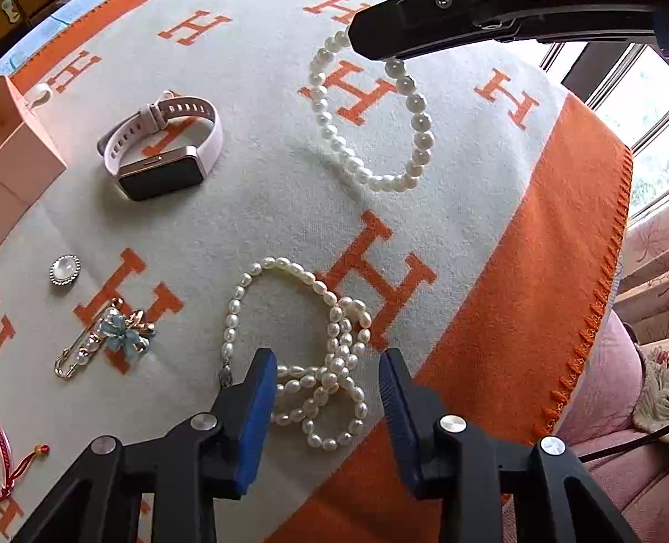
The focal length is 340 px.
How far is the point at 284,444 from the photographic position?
12.7 centimetres

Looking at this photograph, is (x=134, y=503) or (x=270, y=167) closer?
(x=134, y=503)

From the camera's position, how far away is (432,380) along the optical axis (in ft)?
0.455

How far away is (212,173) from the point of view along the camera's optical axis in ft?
0.532

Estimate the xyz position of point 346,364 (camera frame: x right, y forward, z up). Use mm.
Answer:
(5, 137, -38)

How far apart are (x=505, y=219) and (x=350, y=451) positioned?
13.9cm

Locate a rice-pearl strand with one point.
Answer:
[341,365]

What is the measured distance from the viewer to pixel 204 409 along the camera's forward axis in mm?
128

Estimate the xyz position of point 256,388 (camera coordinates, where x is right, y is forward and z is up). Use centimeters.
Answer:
(-2.2, 9.2, -3.4)

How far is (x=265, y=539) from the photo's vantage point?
0.112 meters

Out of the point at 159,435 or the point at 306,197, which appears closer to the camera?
the point at 159,435

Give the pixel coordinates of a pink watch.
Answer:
(162, 150)

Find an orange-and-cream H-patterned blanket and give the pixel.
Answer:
(519,253)

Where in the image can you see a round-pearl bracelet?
(414, 120)

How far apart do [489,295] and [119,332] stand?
175mm

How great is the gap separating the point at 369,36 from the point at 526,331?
0.479 feet

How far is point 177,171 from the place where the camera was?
144 mm

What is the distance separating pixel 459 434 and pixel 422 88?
0.199 m

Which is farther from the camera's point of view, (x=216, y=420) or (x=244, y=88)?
(x=244, y=88)

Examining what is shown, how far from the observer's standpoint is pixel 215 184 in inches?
6.31

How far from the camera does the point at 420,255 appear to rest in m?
0.156
